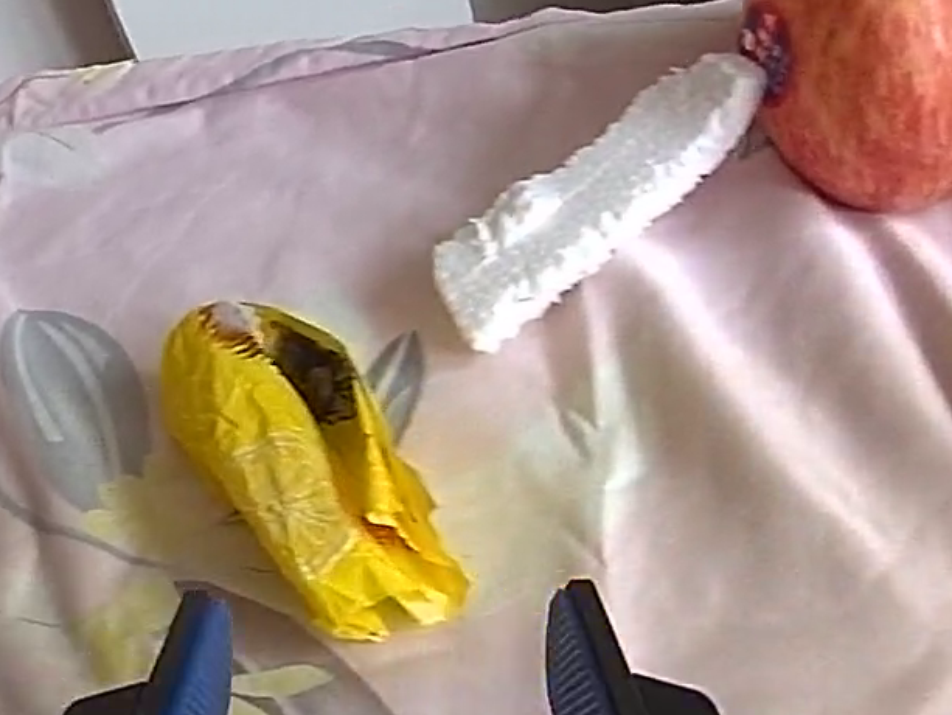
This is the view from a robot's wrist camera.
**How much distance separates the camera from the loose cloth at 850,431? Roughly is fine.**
Approximately 7in.

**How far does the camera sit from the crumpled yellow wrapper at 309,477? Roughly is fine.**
Somewhere near 7in.

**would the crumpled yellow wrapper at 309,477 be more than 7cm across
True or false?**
False.

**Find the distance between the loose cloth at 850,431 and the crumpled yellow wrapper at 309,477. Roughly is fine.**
About 4in apart.

